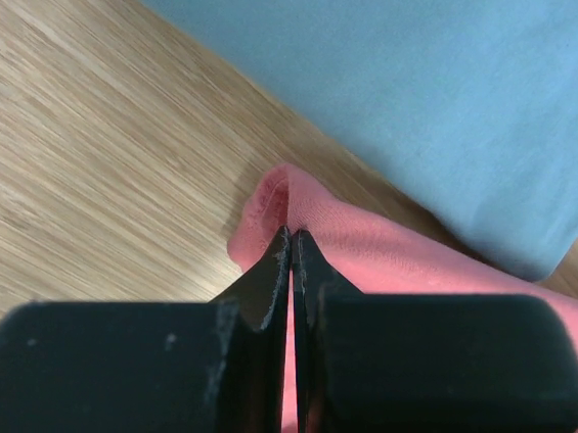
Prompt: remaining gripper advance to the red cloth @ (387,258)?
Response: 0.8 cm

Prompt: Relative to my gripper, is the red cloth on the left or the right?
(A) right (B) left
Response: A

